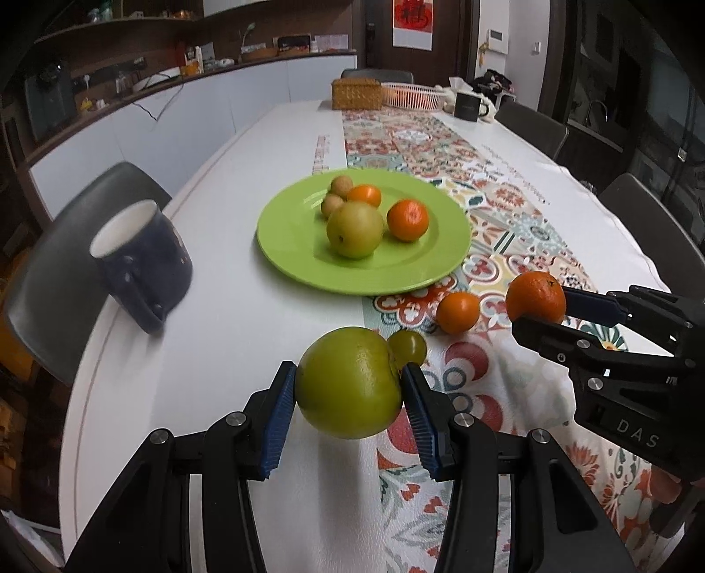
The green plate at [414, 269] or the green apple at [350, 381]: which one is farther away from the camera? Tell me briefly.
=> The green plate, by depth.
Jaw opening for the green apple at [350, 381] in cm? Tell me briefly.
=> Probably around 4.1 centimetres.
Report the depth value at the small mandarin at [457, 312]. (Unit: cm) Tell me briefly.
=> Its depth is about 18.1 centimetres.
